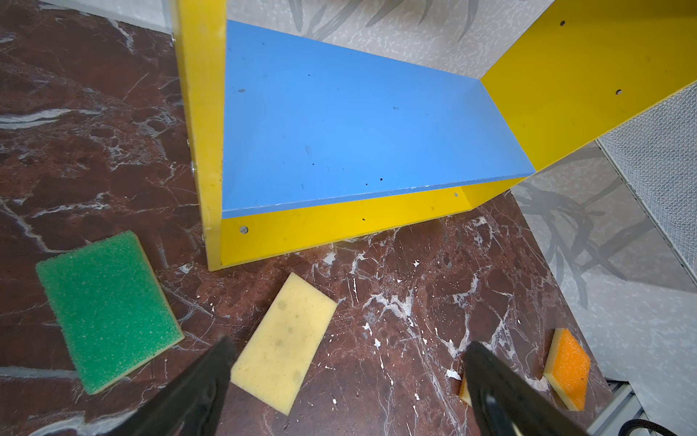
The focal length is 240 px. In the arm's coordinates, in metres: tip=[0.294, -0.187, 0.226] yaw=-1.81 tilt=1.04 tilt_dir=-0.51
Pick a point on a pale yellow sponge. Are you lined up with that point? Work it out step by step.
Pale yellow sponge: at (284, 342)
Spot straight below the gripper: (261, 363)
Offset right in the picture ~ 0.020 m
Offset up in the picture ~ 0.018 m
Picture right, in the arm's axes = (cos(yaw), sin(yaw)) = (cos(-1.81), sin(-1.81)) = (-0.237, -0.972)
Picture up, in the arm's axes = (-sin(yaw), cos(yaw)) = (0.972, -0.237)
Move = offset right * picture right + offset up * picture up = 0.020 * (-0.237, -0.972) + 0.018 * (0.972, -0.237) = (0.013, -0.024) m
New position = tip + move = (0.294, -0.187) + (0.013, -0.024) = (0.307, -0.211) m
Length of the move = sqrt(0.013**2 + (-0.024)**2) = 0.027 m
Lined up (within 0.02 m)? 0.027 >= 0.02, so no
